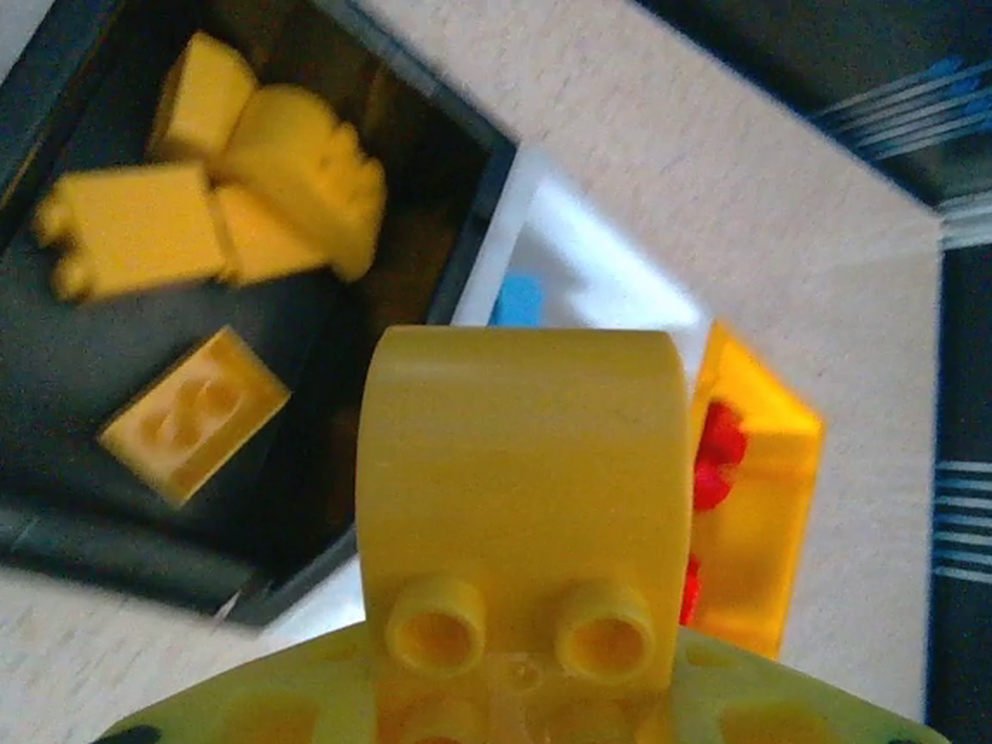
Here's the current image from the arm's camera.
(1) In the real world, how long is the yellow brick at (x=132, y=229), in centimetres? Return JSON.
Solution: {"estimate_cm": 5.3}
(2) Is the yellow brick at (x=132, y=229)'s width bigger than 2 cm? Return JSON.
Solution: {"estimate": true}
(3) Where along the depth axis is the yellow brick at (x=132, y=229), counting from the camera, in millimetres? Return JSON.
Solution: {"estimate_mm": 191}
